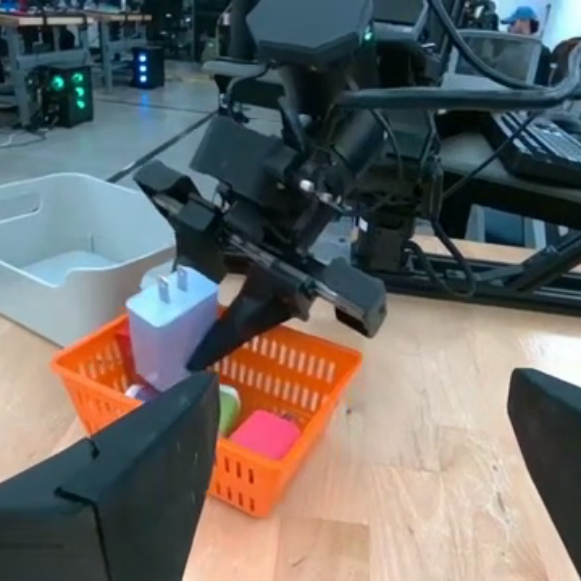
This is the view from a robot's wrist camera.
gripper lateral delta to the power adapter at (173,325): Left 8cm.
axial distance tip to the power adapter at (173,325): 16cm.
